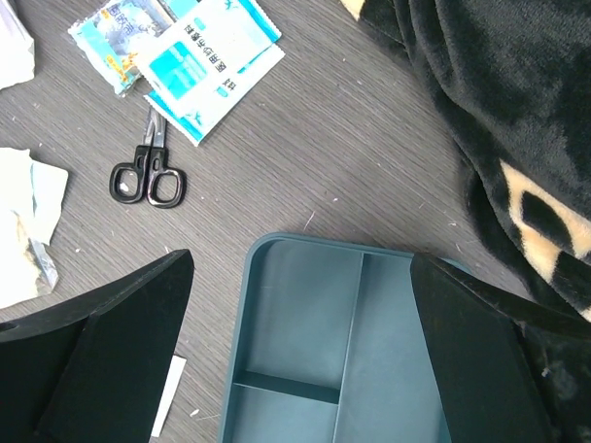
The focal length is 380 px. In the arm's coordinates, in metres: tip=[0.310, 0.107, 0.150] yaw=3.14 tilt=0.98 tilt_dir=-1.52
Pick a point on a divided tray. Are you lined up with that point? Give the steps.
Divided tray: pixel (321, 365)
Spot straight below the gripper: (317, 257)
Gap right in the picture ≈ 0.001 m
Gap up in the picture ≈ -0.079 m
Picture right, in the arm's axes = (cos(yaw), sin(yaw)) = (cos(3.14), sin(3.14)) = (-1.000, 0.002)
Picture up, in the arm's axes = (-sin(yaw), cos(yaw)) = (-0.002, -1.000)
Move = gap right × picture right + gap up × picture up = 0.001 × (-1.000, 0.002) + (-0.079) × (-0.002, -1.000) = (-0.001, 0.079) m
Goal = tip + move = (0.310, 0.107) + (-0.001, 0.079) = (0.309, 0.186) m
Length of the move = √((-0.001)² + 0.079²) = 0.079 m
Lined up (within 0.02 m)? 0.079 ≥ 0.02, so no
